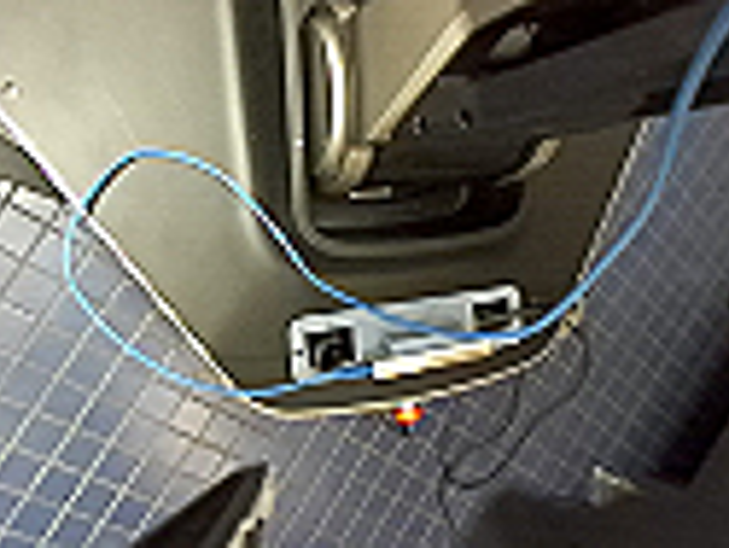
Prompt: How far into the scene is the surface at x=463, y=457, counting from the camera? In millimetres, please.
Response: 956

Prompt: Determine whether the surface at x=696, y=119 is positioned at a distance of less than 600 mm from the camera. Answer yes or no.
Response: No.

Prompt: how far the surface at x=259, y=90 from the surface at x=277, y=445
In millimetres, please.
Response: 581

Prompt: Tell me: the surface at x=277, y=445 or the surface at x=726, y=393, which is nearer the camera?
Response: surface at x=277, y=445

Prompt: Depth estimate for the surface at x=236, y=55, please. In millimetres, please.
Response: 369

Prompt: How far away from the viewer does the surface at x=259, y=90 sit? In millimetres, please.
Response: 370

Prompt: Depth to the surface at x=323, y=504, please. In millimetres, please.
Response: 845

